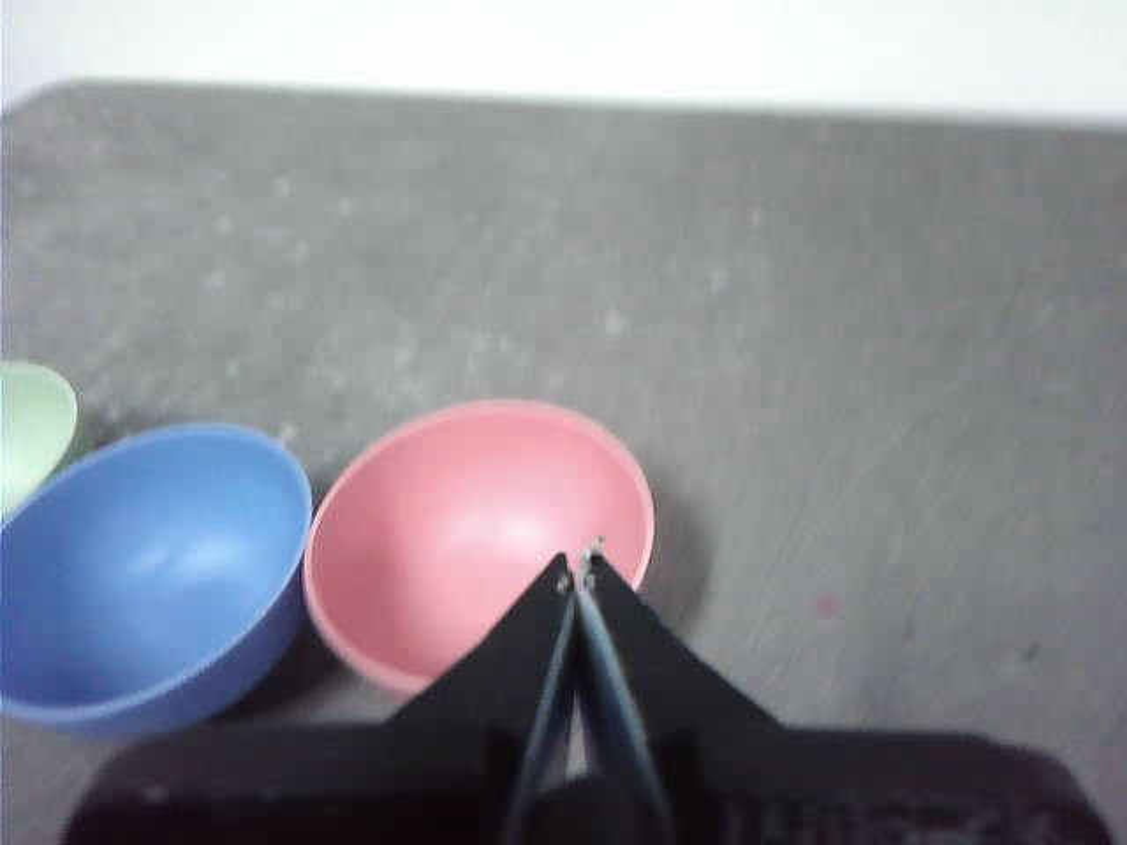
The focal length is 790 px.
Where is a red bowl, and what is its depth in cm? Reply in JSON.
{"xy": [444, 520], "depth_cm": 40.4}
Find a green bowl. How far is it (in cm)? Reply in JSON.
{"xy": [41, 439], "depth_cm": 45.2}
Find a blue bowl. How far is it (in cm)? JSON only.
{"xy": [150, 585], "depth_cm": 39.7}
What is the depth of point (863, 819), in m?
0.05
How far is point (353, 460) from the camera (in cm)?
46.9
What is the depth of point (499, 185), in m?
0.68
